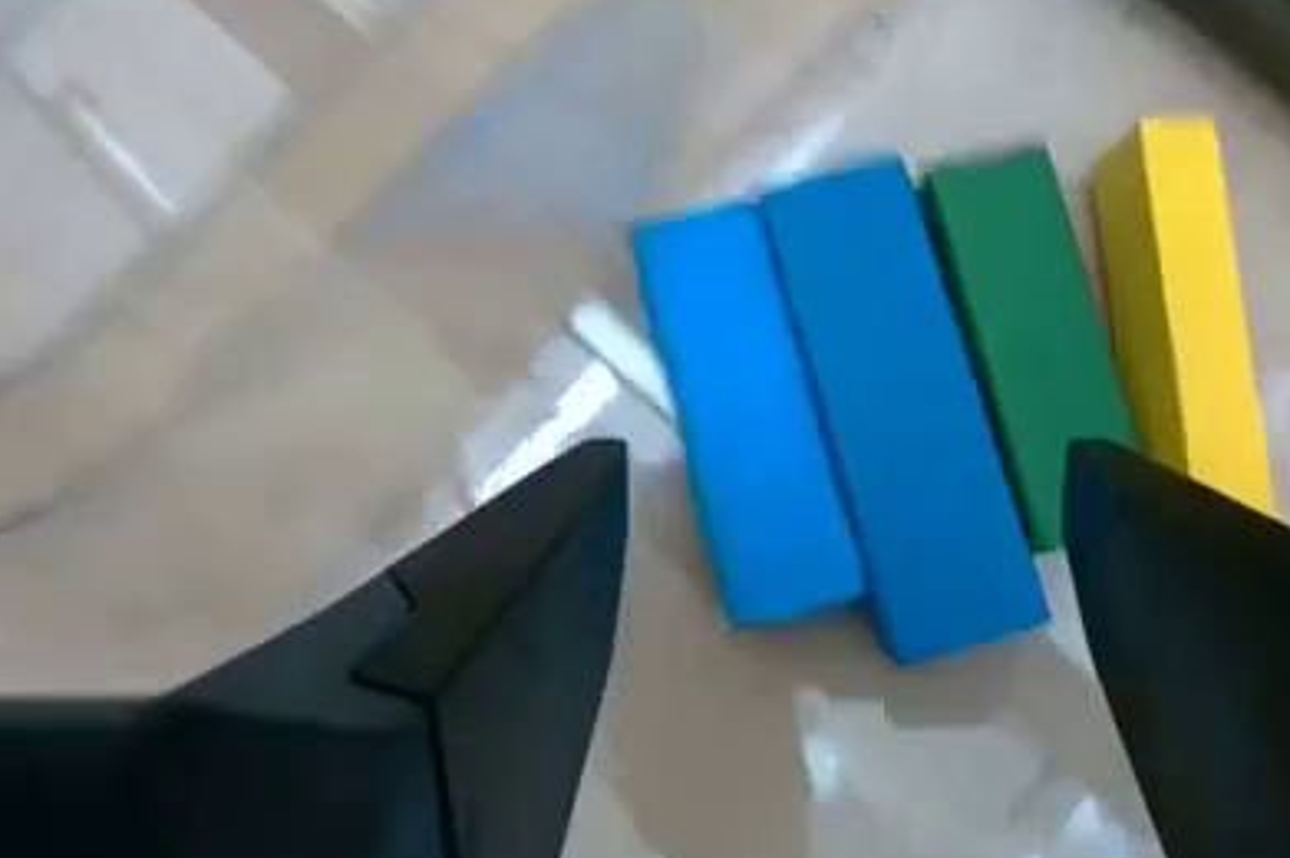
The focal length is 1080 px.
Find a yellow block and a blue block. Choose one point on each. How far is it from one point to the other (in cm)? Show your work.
Yellow block: at (1159, 199), depth ≈ 20.0 cm
Blue block: at (925, 486), depth ≈ 18.8 cm
Difference across the image ≈ 6.9 cm
Depth difference = 20.0 - 18.8 = 1.2 cm
Straight-line distance = √(difference across the image² + depth difference²) = √(6.9² + 1.2²) = 7.0 cm
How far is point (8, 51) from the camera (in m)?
0.22
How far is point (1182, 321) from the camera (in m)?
0.20
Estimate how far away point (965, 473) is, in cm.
18.9
